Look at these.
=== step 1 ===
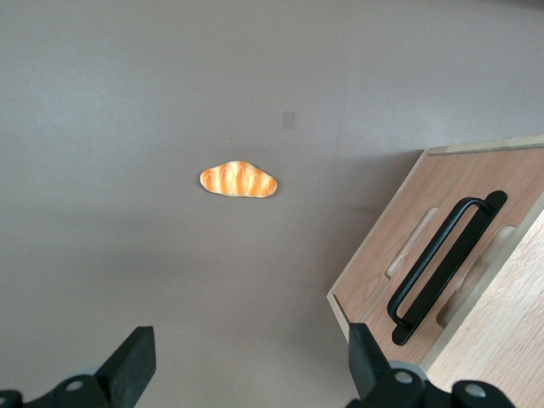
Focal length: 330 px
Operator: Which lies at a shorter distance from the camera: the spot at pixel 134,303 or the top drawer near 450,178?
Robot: top drawer near 450,178
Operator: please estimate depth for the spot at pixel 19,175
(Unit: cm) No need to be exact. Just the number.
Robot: 59
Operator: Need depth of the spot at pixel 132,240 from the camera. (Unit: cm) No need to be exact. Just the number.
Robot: 61
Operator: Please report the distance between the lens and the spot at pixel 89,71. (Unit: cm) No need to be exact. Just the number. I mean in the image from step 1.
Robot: 57
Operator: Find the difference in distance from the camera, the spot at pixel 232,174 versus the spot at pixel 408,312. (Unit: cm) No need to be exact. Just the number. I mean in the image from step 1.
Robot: 19
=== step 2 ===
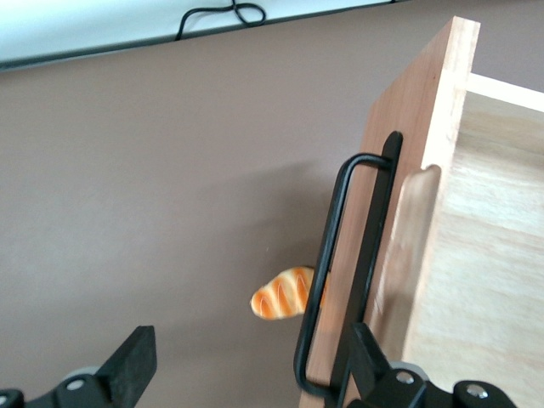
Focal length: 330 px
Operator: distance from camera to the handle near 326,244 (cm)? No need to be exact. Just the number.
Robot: 22
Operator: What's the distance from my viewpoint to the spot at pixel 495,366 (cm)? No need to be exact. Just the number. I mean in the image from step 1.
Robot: 31
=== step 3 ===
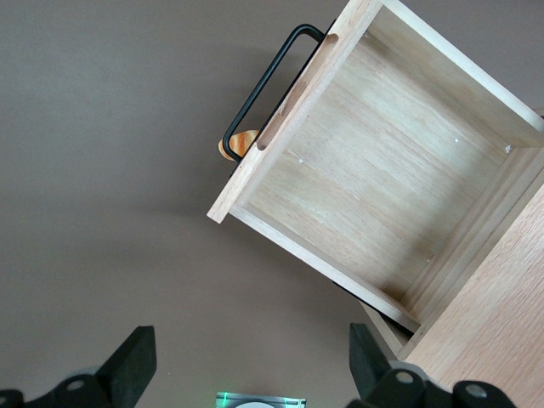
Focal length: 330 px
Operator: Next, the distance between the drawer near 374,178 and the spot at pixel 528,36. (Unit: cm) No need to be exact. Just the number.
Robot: 47
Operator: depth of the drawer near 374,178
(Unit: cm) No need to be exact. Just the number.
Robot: 44
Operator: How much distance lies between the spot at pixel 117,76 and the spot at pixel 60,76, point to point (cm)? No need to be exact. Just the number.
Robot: 10
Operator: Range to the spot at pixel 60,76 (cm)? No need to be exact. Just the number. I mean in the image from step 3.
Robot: 58
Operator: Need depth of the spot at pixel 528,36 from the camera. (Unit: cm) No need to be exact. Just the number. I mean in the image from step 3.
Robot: 61
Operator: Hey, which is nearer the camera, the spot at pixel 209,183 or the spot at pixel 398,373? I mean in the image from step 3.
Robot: spot at pixel 398,373
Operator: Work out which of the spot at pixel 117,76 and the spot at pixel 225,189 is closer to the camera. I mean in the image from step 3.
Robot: spot at pixel 225,189
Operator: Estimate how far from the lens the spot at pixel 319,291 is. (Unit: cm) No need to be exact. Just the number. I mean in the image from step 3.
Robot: 68
